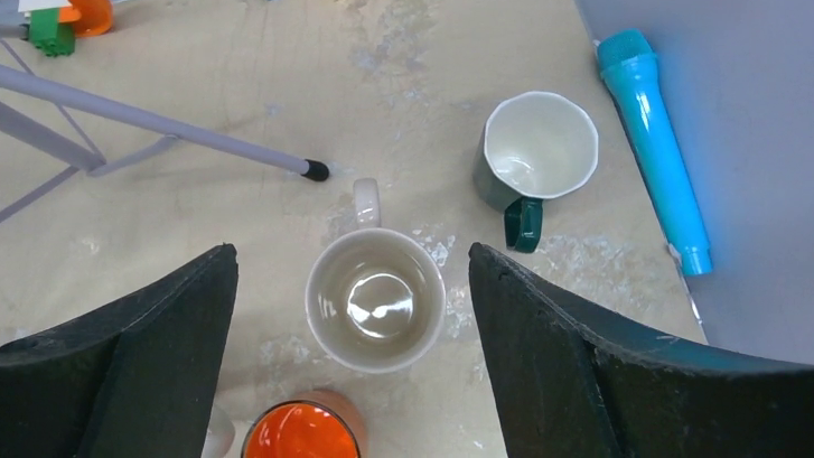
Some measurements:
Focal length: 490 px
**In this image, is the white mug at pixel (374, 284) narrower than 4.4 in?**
Yes

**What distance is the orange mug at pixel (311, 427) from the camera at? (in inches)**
14 in

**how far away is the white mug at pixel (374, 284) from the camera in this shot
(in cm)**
45 cm

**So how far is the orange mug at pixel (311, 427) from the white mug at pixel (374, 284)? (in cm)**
14 cm

